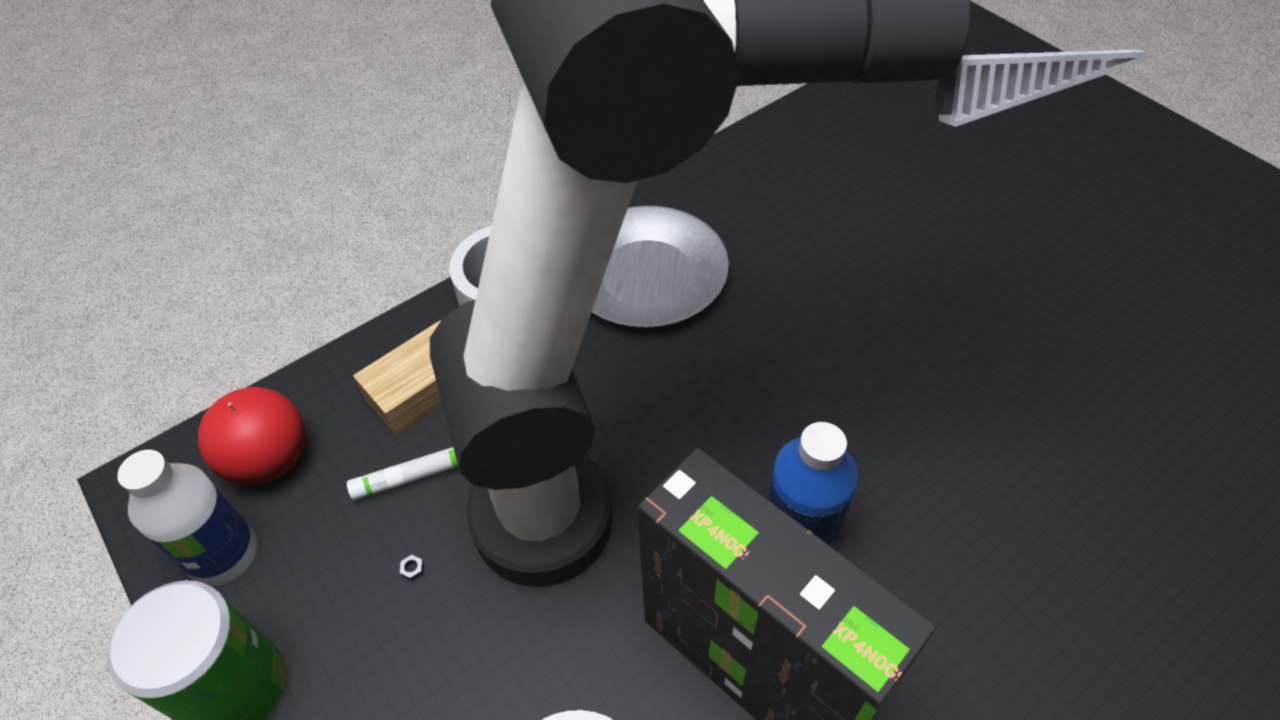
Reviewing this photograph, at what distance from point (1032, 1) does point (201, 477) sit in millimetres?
2526

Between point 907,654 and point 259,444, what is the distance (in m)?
0.501

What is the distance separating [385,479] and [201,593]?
0.584 ft

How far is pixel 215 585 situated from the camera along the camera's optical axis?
687 millimetres

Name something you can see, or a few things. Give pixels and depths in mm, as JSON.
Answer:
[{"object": "nut", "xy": [409, 562], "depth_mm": 689}, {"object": "bottle", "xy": [187, 518], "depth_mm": 617}]

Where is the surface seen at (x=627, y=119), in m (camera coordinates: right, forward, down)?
(-0.005, 0.368, -0.100)

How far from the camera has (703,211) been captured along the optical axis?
917 millimetres

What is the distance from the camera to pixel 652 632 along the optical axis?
656 mm

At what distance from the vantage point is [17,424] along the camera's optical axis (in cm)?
170.0

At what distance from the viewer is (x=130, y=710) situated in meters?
1.374

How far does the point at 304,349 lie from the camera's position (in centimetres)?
178.9

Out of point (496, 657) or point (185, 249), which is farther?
point (185, 249)

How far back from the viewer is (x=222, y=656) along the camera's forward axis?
0.552 meters

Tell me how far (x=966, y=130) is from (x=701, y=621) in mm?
675

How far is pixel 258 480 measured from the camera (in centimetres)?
70.7

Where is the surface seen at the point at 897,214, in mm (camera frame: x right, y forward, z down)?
(263, 906, -149)

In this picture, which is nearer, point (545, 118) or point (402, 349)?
point (545, 118)

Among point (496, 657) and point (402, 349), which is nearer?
point (496, 657)
